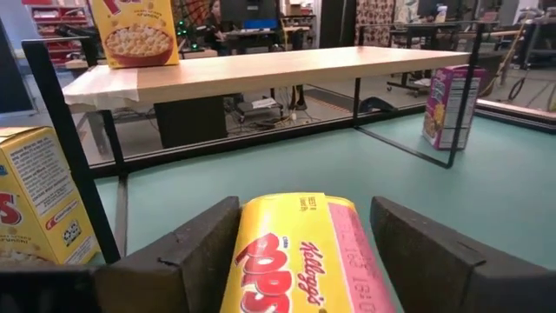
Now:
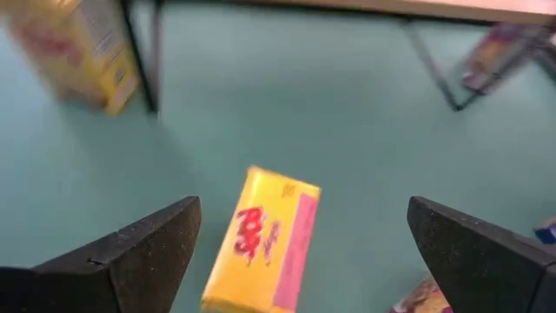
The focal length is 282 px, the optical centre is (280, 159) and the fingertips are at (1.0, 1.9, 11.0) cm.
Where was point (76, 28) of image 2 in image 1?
[8, 179]
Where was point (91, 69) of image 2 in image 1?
[33, 224]
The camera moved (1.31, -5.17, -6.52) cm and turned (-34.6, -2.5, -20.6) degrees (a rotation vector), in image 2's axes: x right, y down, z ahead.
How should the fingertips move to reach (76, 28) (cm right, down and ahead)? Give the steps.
In image 1: (8, 179)
Lens distortion: small
With the camera's turn undone = (8, 179) rotated by (34.6, 2.5, 20.6) degrees = (5, -131)
Shift in y = -131 - 28 = -159 px
Pixels from centre = -131 - 159 = -290 px
Depth = (focal length * move down - pixels from centre * move ahead) / shift = (282 * (-5.17) - (-290) * (-6.52)) / (-159) = (-1457.94 - 1890.8) / (-159) = -3348.74 / (-159) = 21.1 cm
Right of the camera ≈ -15.5 cm
Down from the camera ≈ -9.9 cm
From the fingertips = (right, down, depth) - fingertips = (-15.5, -9.9, 21.1) - (1.0, 1.9, 11.0) = (-16.5, -11.8, 10.1) cm
Between the fingers? no
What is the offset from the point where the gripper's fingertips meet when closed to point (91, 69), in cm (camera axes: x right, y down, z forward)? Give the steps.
In image 1: (33, 224)
Lens distortion: small
With the camera's turn undone = (33, 224) rotated by (34.6, 2.5, 20.6) degrees = (44, -52)
Shift in y = -52 - 69 = -121 px
Pixels from centre = -52 - 159 = -211 px
Depth = (focal length * move down - pixels from centre * move ahead) / shift = (282 * (-5.17) - (-211) * (-6.52)) / (-121) = (-1457.94 - 1375.72) / (-121) = -2833.66 / (-121) = 23.4 cm
Right of the camera ≈ -15.8 cm
Down from the camera ≈ -7.6 cm
From the fingertips = (right, down, depth) - fingertips = (-15.8, -7.6, 23.4) - (1.0, 1.9, 11.0) = (-16.8, -9.5, 12.4) cm
Between the fingers? no
